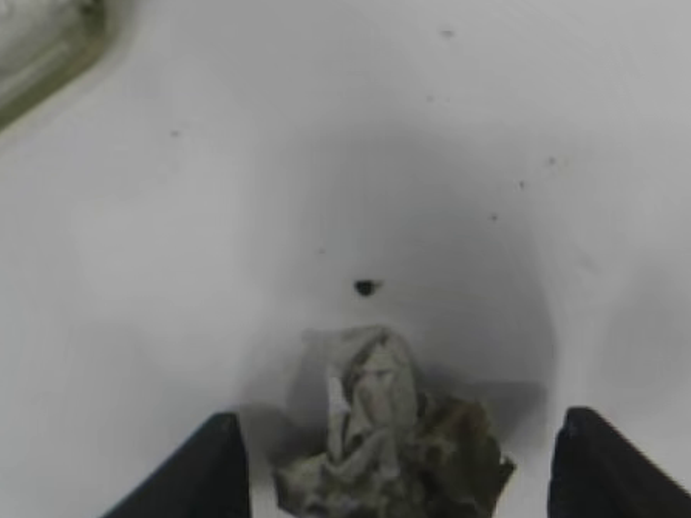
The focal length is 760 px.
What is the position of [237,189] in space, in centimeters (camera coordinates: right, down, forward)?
(-1.6, -1.0, 11.2)

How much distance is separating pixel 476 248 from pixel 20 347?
0.233ft

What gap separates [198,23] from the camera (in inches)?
4.12

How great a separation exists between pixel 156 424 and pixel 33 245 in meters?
0.03

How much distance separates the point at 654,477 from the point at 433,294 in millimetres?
43

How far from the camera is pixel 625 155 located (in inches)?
4.43

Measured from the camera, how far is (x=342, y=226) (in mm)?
115

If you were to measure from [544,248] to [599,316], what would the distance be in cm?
1.6

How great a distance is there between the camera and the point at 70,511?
13.0cm

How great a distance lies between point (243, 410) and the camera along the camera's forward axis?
0.12 metres

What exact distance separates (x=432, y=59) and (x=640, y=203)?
4.0 cm

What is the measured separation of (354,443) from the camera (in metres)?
0.11

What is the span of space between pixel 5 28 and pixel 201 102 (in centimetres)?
2.5

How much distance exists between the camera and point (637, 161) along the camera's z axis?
0.370 ft

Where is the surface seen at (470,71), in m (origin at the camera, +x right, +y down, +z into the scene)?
(0.018, -0.027, 0.108)

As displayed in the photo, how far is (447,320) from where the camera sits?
121 mm

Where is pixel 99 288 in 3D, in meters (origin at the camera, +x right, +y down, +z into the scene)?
(-0.036, 0.004, 0.117)

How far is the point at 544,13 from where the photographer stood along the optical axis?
10.5 centimetres

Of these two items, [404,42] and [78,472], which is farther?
[78,472]
